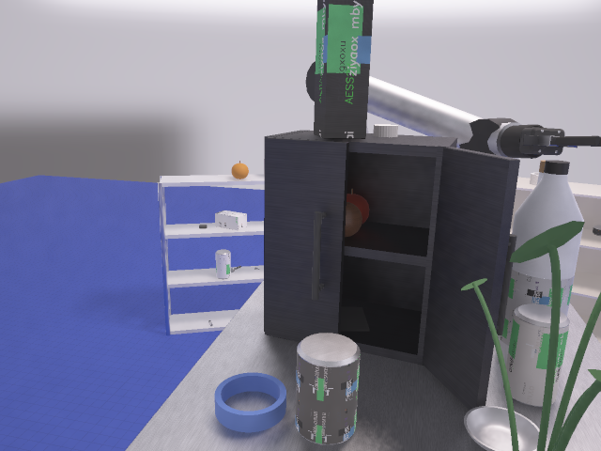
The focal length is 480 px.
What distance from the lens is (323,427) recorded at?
0.554 metres

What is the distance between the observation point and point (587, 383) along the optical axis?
0.701 m

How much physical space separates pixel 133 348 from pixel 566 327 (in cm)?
181.4

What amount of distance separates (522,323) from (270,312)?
376 millimetres

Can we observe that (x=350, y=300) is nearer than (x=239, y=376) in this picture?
No

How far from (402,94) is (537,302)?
54.2cm

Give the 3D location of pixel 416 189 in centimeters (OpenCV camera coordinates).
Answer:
(20.0, -6.2, 83.7)

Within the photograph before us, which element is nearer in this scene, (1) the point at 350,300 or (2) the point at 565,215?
(2) the point at 565,215

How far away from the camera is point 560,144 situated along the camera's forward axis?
2.706ft

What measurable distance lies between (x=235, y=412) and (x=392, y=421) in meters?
0.197

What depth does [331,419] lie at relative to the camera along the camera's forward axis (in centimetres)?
55.1

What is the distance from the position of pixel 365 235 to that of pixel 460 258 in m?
0.196

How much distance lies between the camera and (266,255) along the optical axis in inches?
30.51

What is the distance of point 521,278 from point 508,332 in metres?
0.088

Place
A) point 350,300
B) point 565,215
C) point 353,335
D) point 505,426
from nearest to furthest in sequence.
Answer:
1. point 505,426
2. point 565,215
3. point 353,335
4. point 350,300

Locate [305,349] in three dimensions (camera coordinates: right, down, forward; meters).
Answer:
(0.006, 0.143, 0.558)

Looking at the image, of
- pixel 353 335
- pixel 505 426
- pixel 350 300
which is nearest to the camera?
pixel 505 426

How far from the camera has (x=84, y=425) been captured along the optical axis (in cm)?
157.2

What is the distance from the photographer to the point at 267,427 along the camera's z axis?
58.9 cm

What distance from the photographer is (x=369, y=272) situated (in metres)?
0.905

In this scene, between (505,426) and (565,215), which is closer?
(505,426)

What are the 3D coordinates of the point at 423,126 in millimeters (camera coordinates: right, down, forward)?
(262, -212, 1041)

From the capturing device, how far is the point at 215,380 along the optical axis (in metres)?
0.687
